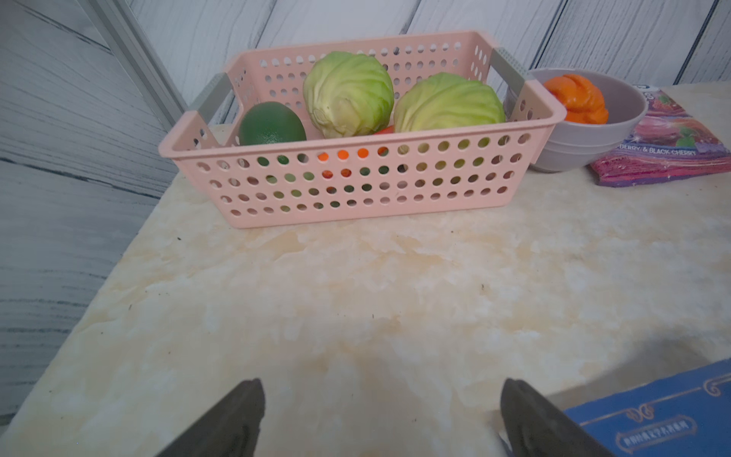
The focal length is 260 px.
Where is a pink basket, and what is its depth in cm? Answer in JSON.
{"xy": [450, 168], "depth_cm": 19.9}
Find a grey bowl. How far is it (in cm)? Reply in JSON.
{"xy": [577, 143], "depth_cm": 22.1}
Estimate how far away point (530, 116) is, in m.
0.21
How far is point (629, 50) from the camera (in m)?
0.35
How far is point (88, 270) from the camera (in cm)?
32.1
